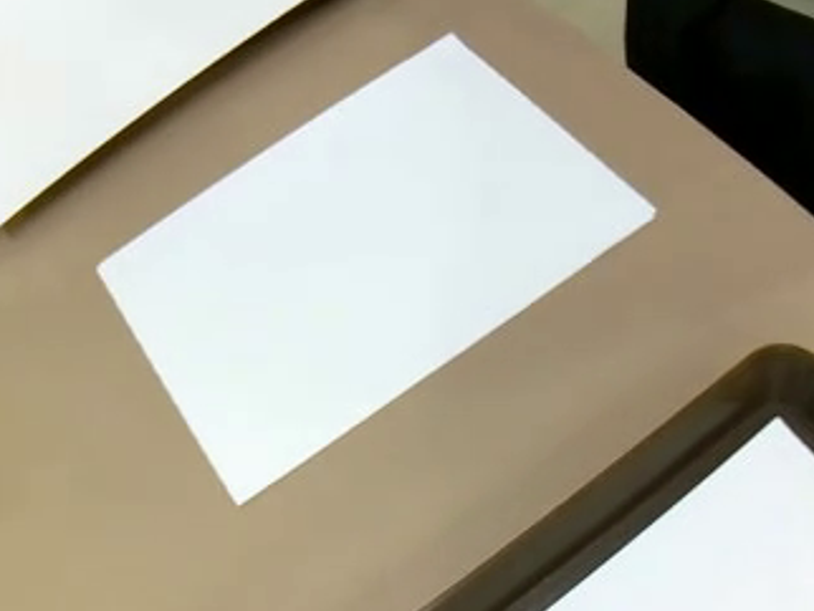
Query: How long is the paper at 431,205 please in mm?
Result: 294
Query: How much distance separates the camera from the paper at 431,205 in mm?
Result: 554
